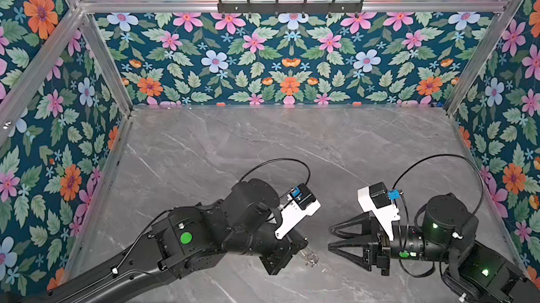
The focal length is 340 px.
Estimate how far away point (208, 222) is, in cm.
49.8
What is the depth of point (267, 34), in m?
1.049
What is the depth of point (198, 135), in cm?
115.9
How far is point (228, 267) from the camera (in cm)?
87.5
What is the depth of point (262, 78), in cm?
118.0
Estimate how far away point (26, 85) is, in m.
0.732
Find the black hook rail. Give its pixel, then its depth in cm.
(305, 7), 93.3 cm
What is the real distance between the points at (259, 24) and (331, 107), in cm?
41.0
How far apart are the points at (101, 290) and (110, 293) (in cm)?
1.2
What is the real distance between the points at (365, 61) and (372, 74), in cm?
5.9
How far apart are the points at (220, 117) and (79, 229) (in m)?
0.552
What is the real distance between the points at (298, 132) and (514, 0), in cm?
71.5
